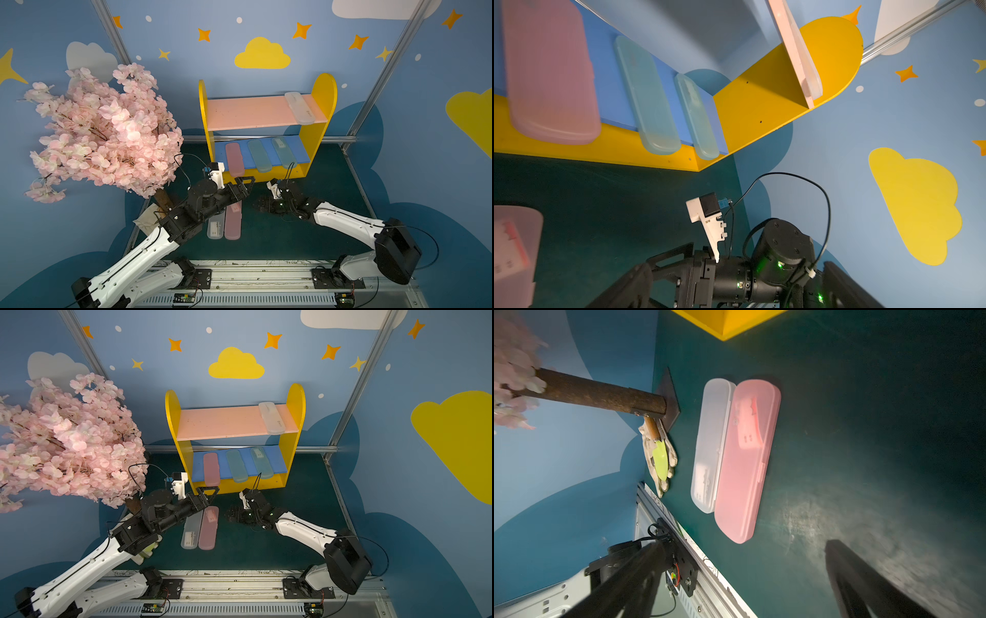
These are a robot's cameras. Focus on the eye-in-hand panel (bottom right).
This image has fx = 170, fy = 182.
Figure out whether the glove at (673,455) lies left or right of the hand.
left
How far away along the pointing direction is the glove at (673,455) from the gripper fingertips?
12.3 in
